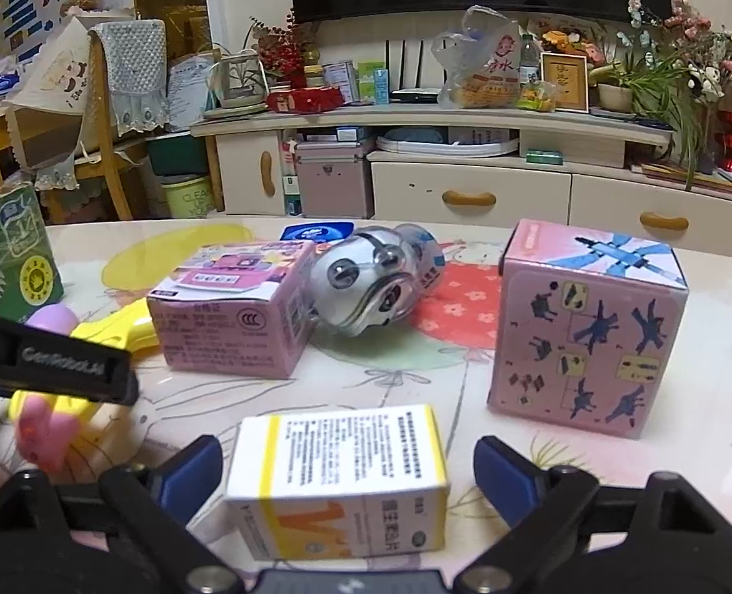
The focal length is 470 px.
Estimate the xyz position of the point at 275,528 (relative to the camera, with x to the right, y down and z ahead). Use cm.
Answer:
(-2.1, 5.5, 9.9)

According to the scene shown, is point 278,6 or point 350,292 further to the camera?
point 278,6

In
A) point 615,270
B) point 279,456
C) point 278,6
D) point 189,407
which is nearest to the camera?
point 279,456

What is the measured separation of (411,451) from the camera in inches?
4.01

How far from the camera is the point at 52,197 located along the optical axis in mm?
1384

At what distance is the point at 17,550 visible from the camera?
1.88 inches

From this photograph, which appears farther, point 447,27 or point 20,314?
point 447,27

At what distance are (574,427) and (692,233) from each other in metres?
1.045

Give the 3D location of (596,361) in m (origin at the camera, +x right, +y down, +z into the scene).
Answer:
(0.077, 0.021, 0.141)

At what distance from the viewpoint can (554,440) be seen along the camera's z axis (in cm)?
15.4

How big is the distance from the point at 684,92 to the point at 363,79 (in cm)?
84.7

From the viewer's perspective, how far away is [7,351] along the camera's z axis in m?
0.108

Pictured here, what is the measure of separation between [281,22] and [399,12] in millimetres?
380

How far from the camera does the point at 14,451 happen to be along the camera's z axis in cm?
16.1

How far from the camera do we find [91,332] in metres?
0.198

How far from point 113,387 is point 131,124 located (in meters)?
1.394

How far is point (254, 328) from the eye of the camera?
7.40 inches

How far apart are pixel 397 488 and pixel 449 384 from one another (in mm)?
99

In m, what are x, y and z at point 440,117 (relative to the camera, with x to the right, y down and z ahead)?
(0.176, -0.428, 1.036)

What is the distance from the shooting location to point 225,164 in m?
1.277

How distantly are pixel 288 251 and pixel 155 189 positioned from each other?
63.42 inches

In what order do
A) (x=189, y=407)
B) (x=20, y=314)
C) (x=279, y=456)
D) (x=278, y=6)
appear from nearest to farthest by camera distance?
1. (x=279, y=456)
2. (x=189, y=407)
3. (x=20, y=314)
4. (x=278, y=6)

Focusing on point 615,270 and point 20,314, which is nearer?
point 615,270
